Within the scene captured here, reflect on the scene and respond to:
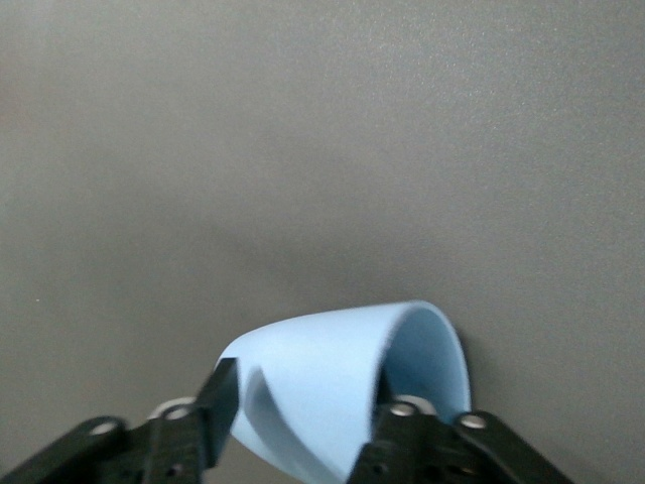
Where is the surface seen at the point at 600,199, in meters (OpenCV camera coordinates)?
(0.109, -0.019, 0.154)

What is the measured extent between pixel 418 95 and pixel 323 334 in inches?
4.85

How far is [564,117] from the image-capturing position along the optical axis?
0.159 m

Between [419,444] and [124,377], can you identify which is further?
[124,377]

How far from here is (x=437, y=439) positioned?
0.352ft

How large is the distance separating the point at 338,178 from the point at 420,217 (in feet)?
0.166

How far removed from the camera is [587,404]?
0.156 meters

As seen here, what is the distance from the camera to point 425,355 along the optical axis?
0.177m

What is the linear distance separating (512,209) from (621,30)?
77 millimetres

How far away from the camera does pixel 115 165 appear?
312mm

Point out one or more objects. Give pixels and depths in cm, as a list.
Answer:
- cup [333,368]: 13.8 cm

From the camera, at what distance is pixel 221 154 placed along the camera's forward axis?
0.255 metres

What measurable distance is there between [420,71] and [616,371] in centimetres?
15.5

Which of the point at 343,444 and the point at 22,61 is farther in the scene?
the point at 22,61

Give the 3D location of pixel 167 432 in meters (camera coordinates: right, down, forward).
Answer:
(-0.043, 0.051, 0.106)

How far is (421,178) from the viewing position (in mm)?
189

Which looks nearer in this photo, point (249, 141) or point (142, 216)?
point (249, 141)

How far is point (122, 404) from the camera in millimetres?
310
